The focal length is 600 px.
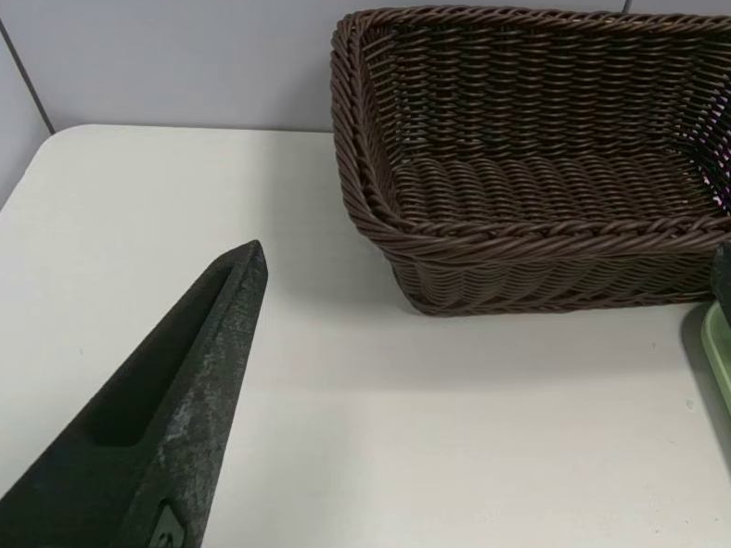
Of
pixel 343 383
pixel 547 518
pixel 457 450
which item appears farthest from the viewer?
pixel 343 383

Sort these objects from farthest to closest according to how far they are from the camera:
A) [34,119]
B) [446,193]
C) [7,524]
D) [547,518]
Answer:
[34,119] → [446,193] → [547,518] → [7,524]

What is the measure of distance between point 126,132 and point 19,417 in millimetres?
231

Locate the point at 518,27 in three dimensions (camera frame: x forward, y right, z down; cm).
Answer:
(37.4, 9.8, -15.8)

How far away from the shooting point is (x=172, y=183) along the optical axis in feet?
1.40

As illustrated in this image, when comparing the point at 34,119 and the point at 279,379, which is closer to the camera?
the point at 279,379

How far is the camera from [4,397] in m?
0.32

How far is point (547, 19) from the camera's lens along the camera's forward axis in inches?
14.63

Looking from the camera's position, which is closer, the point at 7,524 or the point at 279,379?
the point at 7,524

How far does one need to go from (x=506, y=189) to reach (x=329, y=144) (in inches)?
5.47

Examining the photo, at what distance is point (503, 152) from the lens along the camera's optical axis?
43.0 centimetres

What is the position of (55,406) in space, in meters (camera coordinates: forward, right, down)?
(0.320, -0.155, 0.067)

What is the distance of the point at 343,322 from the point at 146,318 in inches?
4.37

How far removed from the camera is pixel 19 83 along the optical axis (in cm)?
43.7

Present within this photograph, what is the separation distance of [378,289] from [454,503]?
0.13 meters

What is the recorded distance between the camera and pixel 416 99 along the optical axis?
40.4cm

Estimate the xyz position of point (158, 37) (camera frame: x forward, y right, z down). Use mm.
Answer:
(417, -137, -158)

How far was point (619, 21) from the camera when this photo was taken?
37.4 centimetres

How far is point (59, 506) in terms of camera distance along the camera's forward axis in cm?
6.8

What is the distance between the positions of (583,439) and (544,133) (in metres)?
0.23

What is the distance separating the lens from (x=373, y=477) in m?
0.29

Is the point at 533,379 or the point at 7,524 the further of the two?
the point at 533,379

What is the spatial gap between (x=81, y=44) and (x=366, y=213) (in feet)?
0.91
